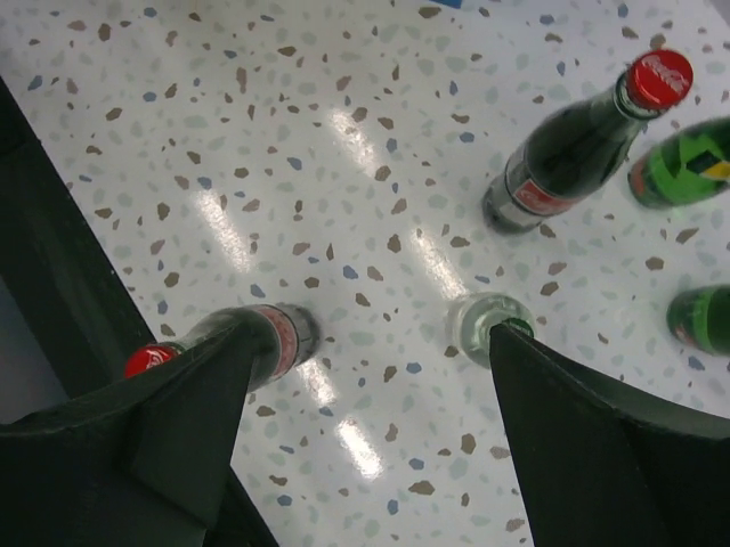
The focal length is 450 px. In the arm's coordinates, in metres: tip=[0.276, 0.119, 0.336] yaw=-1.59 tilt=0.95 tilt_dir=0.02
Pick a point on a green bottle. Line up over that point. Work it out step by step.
Green bottle: at (686, 170)
Where the gripper would land: (387, 320)
Gap right in the image ≈ 0.256 m
Gap up in the image ≈ 0.130 m
Image right, in the arm's axes = (cos(yaw), sin(yaw)) = (cos(-1.59), sin(-1.59)) = (-0.019, -1.000)
Image up, in the arm's axes = (-sin(yaw), cos(yaw)) = (1.000, -0.019)
Move = gap right × image right + gap up × image up = 0.256 × (-0.019, -1.000) + 0.130 × (1.000, -0.019) = (0.125, -0.258) m
New position = tip + move = (0.276, 0.119) + (0.125, -0.258) = (0.401, -0.139) m
Length of the move = √(0.125² + (-0.258)²) = 0.287 m
Already lined up (within 0.02 m)? 0.287 ≥ 0.02, so no
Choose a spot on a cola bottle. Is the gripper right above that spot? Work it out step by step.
Cola bottle: at (576, 148)
Where the gripper would land: (387, 320)
Gap right in the image ≈ 0.115 m
Gap up in the image ≈ 0.104 m
Image right, in the arm's axes = (cos(yaw), sin(yaw)) = (cos(-1.59), sin(-1.59)) = (-0.019, -1.000)
Image up, in the arm's axes = (-sin(yaw), cos(yaw)) = (1.000, -0.019)
Move = gap right × image right + gap up × image up = 0.115 × (-0.019, -1.000) + 0.104 × (1.000, -0.019) = (0.102, -0.117) m
New position = tip + move = (0.276, 0.119) + (0.102, -0.117) = (0.378, 0.002) m
Length of the move = √(0.102² + (-0.117)²) = 0.155 m
Lined up (within 0.02 m)? 0.155 ≥ 0.02, so no
